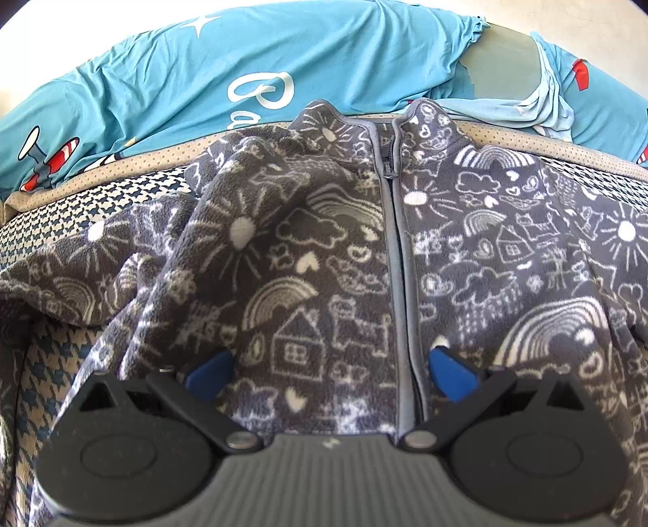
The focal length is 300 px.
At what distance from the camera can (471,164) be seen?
0.232 metres

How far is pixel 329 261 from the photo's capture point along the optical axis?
0.175 m

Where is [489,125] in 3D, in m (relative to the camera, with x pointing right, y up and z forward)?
(0.193, 0.188, 0.298)

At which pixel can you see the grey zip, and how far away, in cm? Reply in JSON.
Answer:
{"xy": [395, 264], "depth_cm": 17.7}

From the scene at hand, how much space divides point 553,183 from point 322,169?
208mm

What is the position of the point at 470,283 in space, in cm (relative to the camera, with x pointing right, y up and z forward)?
(8.2, -0.2, 16.6)

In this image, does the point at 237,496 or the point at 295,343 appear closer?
the point at 237,496

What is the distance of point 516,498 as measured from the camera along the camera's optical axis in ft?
0.119

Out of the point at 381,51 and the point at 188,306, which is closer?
the point at 188,306

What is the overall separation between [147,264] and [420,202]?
0.186m

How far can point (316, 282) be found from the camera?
6.56 inches

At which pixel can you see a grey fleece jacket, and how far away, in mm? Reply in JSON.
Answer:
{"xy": [324, 260], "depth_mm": 174}

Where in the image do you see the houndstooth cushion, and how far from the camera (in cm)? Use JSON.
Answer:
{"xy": [101, 203], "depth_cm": 25.1}

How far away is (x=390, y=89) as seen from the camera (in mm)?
290

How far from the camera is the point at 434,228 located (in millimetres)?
189

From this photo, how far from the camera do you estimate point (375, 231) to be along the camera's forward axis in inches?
7.53

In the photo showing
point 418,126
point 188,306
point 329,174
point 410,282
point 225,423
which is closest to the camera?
point 225,423

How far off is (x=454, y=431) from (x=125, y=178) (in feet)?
1.286

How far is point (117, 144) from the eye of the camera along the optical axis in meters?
0.285

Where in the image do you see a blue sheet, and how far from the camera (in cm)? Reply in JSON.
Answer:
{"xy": [203, 81], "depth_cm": 26.7}
